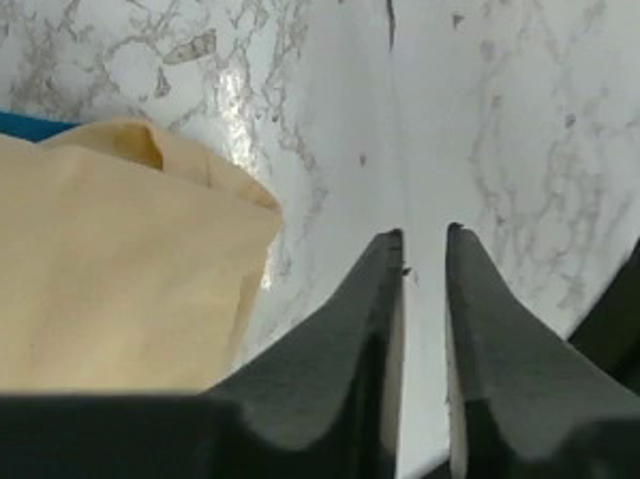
What's the as-the-crow-flies distance from the point at (474, 101) to the point at (31, 270), in cm?
About 28.1 centimetres.
What's the as-the-crow-flies distance from the point at (9, 152) to the point at (165, 227), in cm?
About 5.4 centimetres.
What's the as-the-crow-flies distance from the point at (349, 424) to the point at (142, 294), in cm?
About 21.2 centimetres.
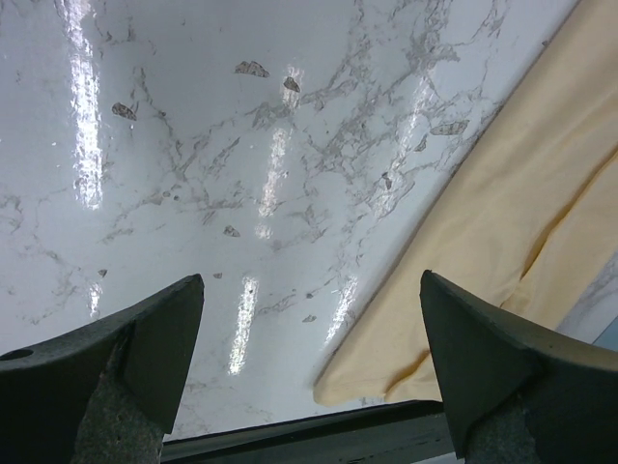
What's the as-the-crow-flies distance from the point at (174, 396) to the point at (255, 325), in cm?
About 15.9 centimetres.
What's the as-the-crow-flies distance from the point at (86, 118) to the point at (275, 52), in cm?
About 9.1 centimetres.
What's the as-the-crow-flies distance from the point at (180, 240) to the point at (463, 426), in cm?
About 17.1 centimetres.
